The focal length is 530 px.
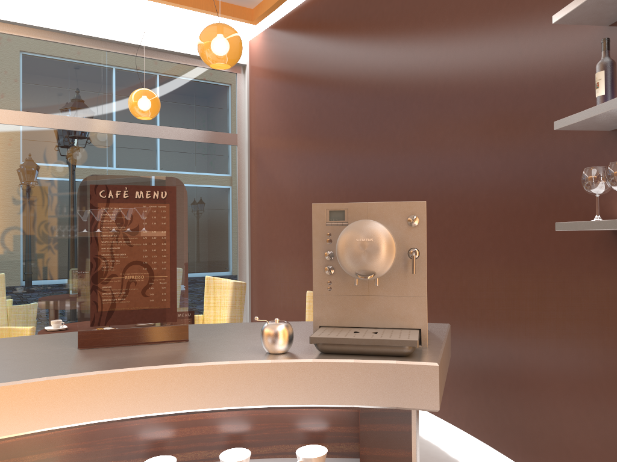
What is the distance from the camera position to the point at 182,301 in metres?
1.35

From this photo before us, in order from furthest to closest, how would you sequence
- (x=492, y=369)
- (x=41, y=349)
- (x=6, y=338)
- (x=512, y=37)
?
(x=492, y=369), (x=512, y=37), (x=6, y=338), (x=41, y=349)

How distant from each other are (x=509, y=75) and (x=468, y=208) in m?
0.83

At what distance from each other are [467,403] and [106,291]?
9.02 feet

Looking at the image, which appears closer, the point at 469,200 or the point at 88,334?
the point at 88,334

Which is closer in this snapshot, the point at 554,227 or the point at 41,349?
the point at 41,349

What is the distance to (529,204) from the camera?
9.27 feet

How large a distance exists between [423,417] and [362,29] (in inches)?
127

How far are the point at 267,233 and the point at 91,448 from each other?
5057mm

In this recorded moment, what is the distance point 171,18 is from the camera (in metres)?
6.10

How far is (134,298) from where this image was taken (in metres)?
1.31

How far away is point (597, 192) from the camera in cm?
213

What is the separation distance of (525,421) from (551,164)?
4.52 feet

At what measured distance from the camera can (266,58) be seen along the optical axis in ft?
20.5

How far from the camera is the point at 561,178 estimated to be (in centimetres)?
258

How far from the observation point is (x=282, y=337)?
117cm

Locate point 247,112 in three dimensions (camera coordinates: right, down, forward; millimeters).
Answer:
(-756, -1471, 6605)

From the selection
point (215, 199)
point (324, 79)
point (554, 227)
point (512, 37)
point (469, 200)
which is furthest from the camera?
point (215, 199)

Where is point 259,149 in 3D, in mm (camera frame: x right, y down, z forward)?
(-588, -978, 6399)

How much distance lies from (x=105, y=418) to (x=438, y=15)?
3.46 meters

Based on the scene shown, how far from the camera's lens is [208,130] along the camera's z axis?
21.1ft

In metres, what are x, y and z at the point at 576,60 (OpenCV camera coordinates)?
(1.24, -0.79, 2.47)

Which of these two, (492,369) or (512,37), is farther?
(492,369)
